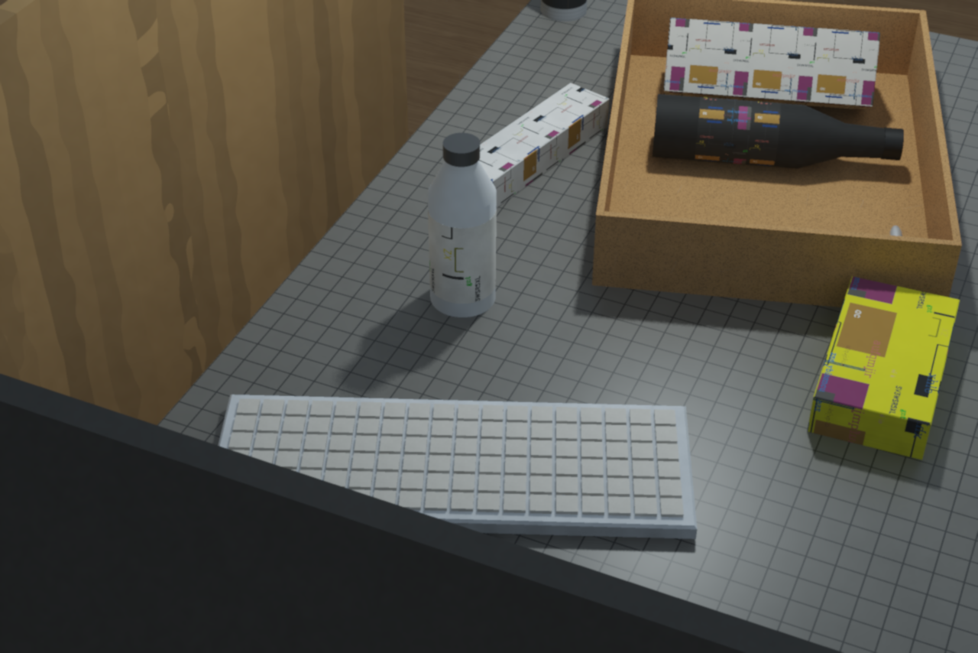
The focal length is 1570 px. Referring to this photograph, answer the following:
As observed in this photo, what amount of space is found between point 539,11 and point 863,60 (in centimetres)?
39.1

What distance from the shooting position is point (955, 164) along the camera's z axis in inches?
59.34

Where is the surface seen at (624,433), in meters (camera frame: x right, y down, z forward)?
(0.103, 0.082, 1.194)

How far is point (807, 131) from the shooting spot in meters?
1.454

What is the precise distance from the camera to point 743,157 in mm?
1473

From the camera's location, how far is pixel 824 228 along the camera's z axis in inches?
55.96

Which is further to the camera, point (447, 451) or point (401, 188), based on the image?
point (401, 188)

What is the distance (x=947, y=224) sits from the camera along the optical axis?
1319 mm

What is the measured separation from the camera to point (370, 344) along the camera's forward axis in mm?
1299

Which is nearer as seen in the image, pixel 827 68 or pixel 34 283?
pixel 34 283

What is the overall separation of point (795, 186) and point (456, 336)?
0.382 m

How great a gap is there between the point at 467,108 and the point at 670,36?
21.5 cm

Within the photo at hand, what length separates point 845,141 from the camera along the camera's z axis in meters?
1.463

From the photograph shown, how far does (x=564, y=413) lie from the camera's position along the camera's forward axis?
1.211 meters

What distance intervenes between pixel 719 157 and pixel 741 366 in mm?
276

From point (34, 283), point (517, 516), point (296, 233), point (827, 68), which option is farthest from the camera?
point (296, 233)

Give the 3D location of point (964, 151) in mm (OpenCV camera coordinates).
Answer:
(463, -170, 1524)
